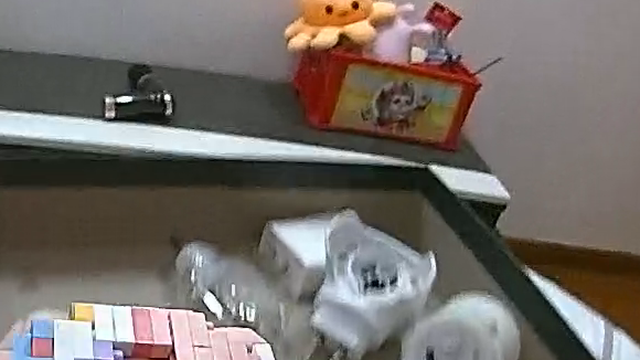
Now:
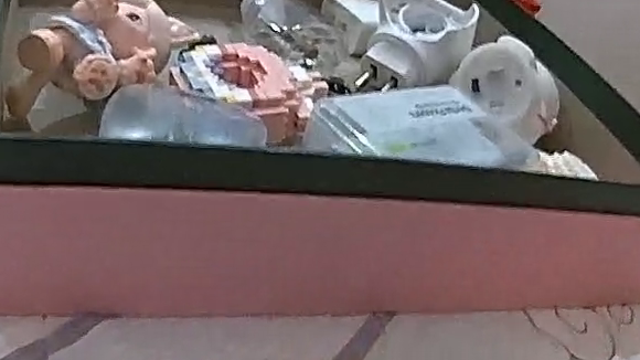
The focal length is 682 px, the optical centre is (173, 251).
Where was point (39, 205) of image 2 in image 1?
out of view
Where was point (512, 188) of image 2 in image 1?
out of view
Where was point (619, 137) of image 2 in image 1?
out of view
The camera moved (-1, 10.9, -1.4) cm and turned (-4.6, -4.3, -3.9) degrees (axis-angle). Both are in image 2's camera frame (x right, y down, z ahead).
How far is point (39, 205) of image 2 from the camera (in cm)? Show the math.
Same point in image 1: out of view, so can't triangulate
Depth ≈ 16.7 cm
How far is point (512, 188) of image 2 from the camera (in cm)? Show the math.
Same point in image 1: out of view, so can't triangulate
Depth ≈ 18.9 cm
